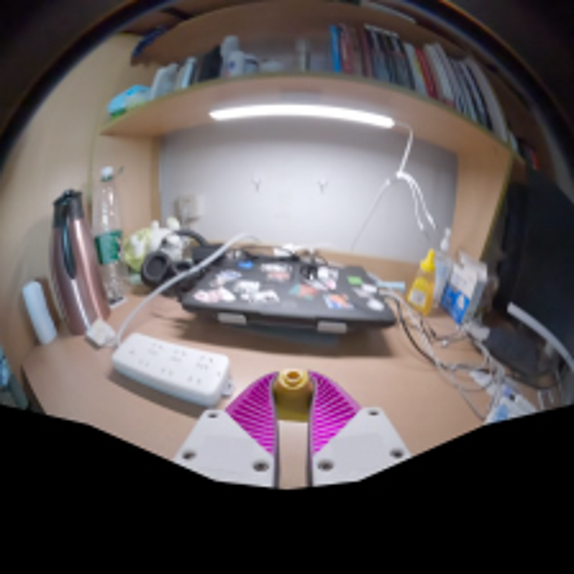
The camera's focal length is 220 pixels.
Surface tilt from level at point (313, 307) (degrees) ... 1
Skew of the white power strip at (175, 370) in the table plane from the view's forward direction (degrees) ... 85
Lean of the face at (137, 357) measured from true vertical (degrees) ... 89
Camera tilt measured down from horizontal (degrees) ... 26
